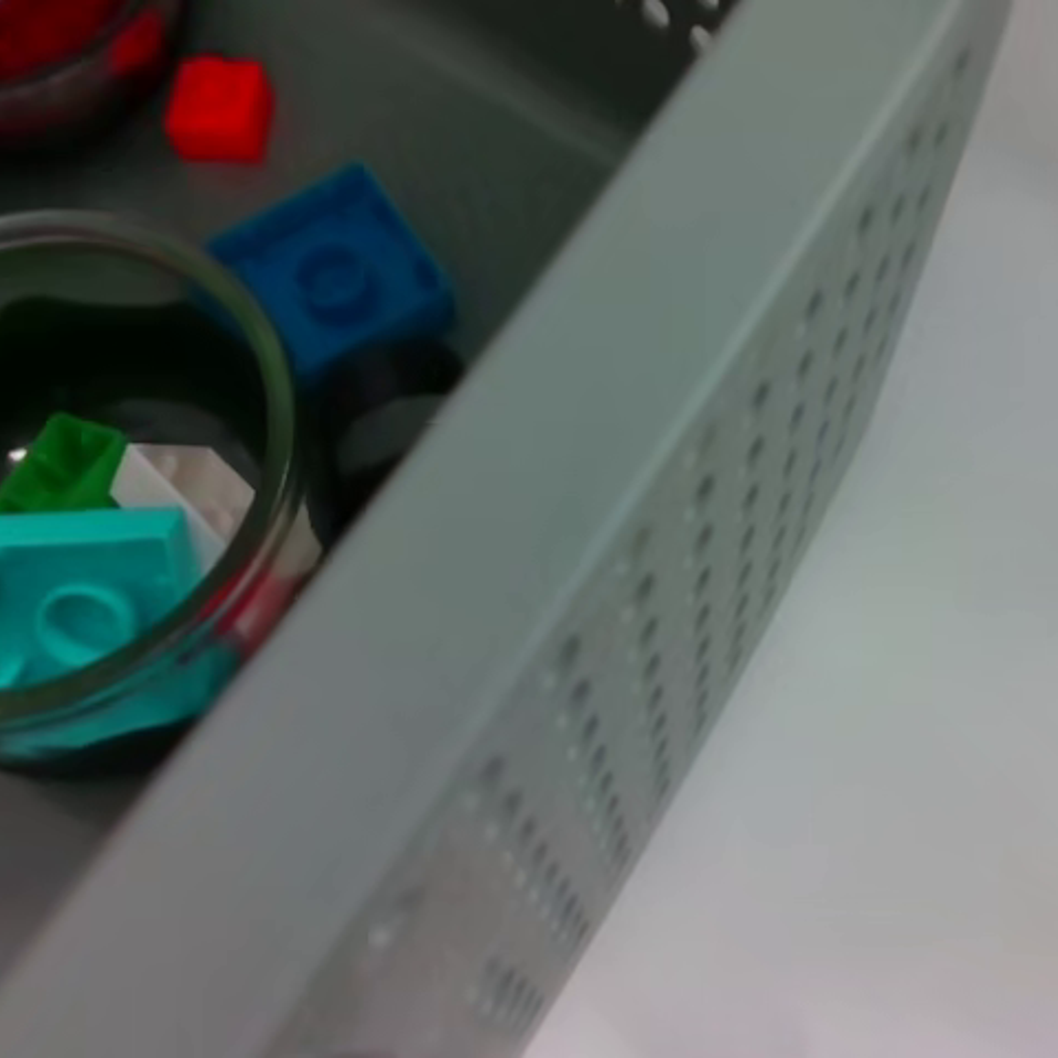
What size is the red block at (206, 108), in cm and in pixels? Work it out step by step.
Real size: about 1.8 cm
Edges: (168, 107), (272, 111)
Size in the image = sqrt((272 - 168)^2 + (111 - 107)^2) = 104 px
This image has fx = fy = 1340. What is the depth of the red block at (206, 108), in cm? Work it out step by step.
Distance = focal length * real size / size in the image = 1340 * 1.8 / 104 = 23.2 cm
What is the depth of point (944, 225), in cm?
25.3
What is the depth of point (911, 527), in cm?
23.0
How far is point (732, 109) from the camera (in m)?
0.07
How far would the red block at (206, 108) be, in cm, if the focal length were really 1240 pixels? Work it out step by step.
Distance = focal length * real size / size in the image = 1240 * 1.8 / 104 = 21.5 cm
